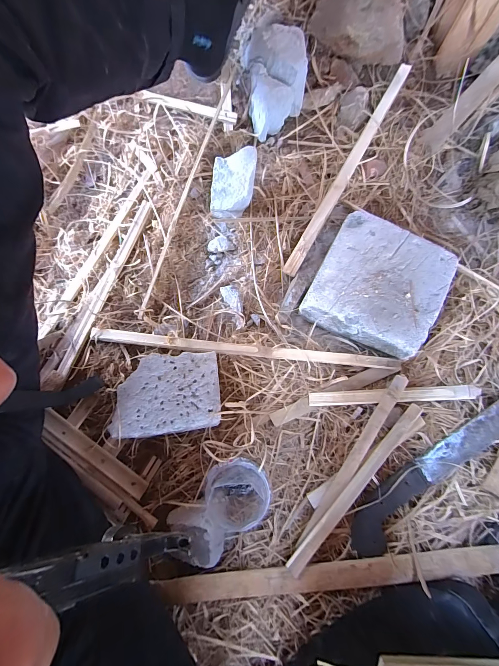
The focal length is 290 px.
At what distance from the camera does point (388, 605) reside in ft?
1.250

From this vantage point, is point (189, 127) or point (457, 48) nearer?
point (189, 127)

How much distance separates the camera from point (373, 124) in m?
0.591

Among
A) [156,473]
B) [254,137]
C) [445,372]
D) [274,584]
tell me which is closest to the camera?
[274,584]

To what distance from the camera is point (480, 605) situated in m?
0.345

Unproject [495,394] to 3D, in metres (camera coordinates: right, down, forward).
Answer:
(0.403, 0.101, 0.475)

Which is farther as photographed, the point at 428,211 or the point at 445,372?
the point at 428,211

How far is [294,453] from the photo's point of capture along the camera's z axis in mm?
481

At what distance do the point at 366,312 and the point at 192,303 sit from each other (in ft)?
0.992

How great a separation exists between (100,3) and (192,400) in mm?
453

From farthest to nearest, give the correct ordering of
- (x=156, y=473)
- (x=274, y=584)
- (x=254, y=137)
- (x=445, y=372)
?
(x=254, y=137) > (x=445, y=372) > (x=156, y=473) > (x=274, y=584)

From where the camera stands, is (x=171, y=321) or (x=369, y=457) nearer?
(x=369, y=457)

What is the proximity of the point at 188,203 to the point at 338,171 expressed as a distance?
1.027ft

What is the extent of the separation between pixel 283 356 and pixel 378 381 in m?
0.168

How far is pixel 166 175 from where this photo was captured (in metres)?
0.539

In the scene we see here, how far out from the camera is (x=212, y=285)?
548mm

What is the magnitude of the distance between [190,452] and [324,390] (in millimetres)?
242

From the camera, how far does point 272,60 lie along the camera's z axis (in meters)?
0.556

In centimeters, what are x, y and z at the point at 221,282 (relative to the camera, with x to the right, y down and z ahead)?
(-5.3, -9.6, 54.9)

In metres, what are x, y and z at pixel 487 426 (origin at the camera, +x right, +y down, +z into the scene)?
(0.366, 0.144, 0.447)

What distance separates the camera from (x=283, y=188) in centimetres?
58.4

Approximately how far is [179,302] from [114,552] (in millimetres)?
430

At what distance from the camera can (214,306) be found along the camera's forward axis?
537mm
